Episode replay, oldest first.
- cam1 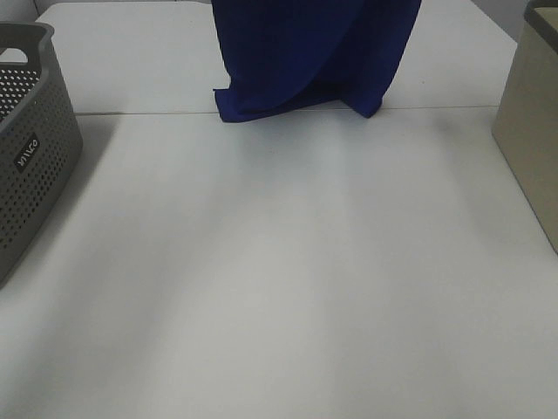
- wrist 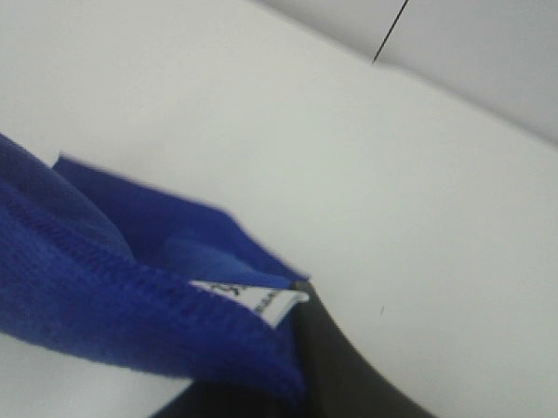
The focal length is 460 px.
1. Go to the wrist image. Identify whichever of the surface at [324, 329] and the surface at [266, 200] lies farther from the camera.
the surface at [266, 200]
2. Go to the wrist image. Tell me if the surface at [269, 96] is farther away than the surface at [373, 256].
yes
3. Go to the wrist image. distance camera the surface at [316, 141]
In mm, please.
about 693 mm
